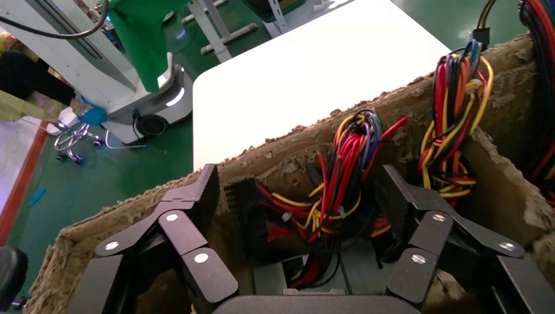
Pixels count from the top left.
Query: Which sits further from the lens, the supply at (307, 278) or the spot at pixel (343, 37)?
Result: The spot at pixel (343, 37).
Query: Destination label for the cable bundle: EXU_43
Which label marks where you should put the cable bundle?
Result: EXU_43
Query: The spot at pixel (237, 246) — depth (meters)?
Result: Around 0.240m.
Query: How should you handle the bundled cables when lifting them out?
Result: Gently, without snagging or yanking them.
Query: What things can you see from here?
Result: A worn cardboard box, bundles of colourful cables, a white tabletop, a green floor and your black gripper fingers.
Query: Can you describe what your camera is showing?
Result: My gripper is over a ragged cardboard box holding bundles of red, yellow and black cables, with a white table and a green floor beyond it.
